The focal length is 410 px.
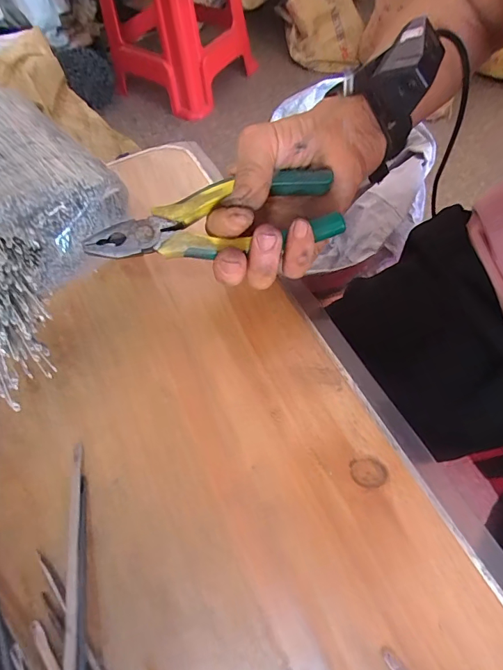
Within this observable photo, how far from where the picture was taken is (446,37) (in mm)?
285

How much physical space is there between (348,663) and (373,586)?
0.112 ft

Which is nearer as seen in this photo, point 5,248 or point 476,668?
point 476,668

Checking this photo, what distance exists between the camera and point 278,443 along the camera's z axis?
250 millimetres

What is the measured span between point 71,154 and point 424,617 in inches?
13.69

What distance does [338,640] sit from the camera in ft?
0.680

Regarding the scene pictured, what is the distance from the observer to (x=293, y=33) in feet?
5.229

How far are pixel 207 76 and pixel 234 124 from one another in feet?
0.638

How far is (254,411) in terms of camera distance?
0.852 ft

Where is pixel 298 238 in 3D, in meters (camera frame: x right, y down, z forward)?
(0.027, -0.057, 0.239)

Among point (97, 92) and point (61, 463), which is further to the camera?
point (97, 92)

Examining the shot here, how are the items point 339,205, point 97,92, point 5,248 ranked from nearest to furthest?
point 5,248
point 339,205
point 97,92

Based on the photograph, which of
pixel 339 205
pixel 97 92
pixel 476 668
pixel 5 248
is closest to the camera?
pixel 476 668

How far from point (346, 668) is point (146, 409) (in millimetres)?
167

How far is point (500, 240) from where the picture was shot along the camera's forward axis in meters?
0.335

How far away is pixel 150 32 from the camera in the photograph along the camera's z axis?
1.820 meters

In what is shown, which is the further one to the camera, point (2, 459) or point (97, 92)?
point (97, 92)

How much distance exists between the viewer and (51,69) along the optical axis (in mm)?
398

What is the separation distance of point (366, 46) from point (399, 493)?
63.46 inches

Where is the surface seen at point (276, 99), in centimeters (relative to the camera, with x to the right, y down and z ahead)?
(10.1, -93.9, 159.5)

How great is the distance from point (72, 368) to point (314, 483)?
0.173 m

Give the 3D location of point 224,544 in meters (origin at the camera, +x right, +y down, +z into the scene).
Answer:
(-0.014, 0.111, 0.227)

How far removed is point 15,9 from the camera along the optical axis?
1.571m
